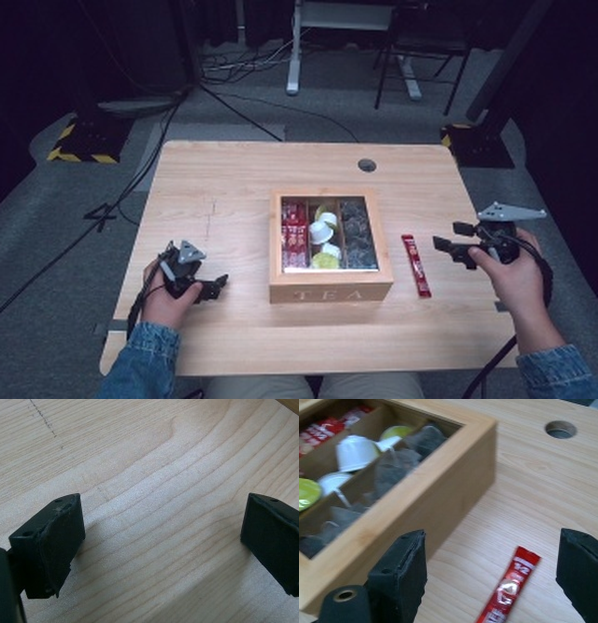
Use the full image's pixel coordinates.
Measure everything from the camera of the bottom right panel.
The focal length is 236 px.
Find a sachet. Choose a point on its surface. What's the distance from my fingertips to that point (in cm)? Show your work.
Where the fingertips would meet: at (491, 542), depth ≈ 11.2 cm
Sachet: at (498, 608), depth ≈ 20.8 cm
Ahead = object depth - fingertip depth = 20.8 - 11.2 = 9.6 cm
Right of the fingertips ≈ 1.4 cm
Down from the fingertips ≈ 6.4 cm
Total distance = √(ahead² + right² + down²) = √(9.6² + 1.4² + 6.4²) = 11.6 cm
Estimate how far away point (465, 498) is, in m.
0.26
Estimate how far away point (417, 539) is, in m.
0.09
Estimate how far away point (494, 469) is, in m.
0.29
